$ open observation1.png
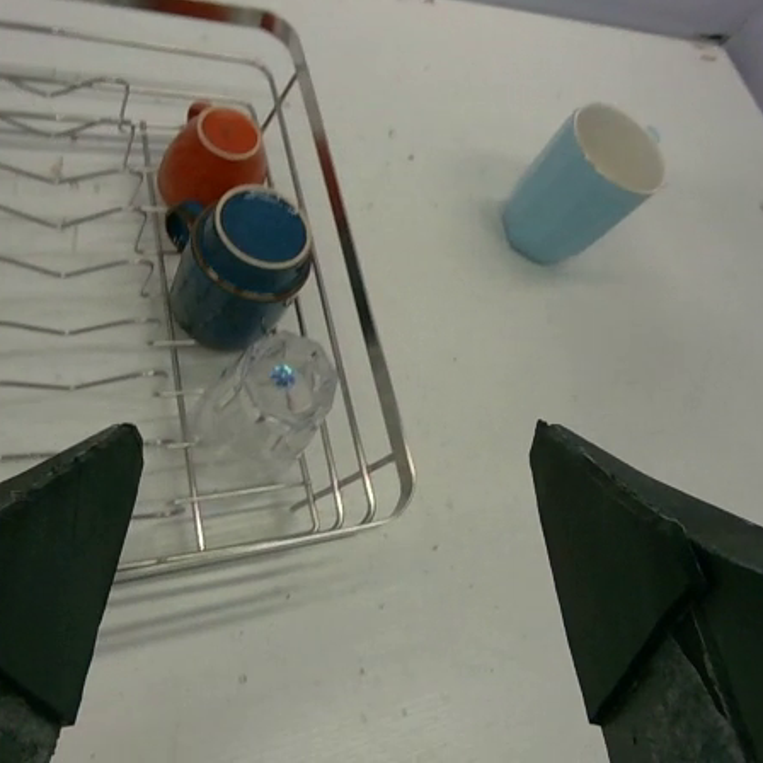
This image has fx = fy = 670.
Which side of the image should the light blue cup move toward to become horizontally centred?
left
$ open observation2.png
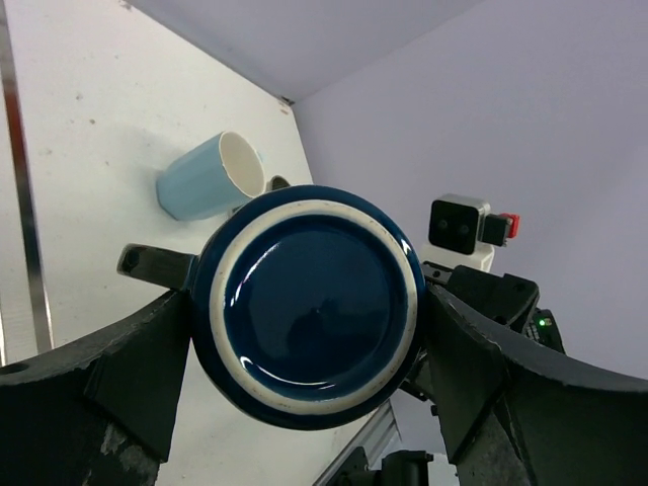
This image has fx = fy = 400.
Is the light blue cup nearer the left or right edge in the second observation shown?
left
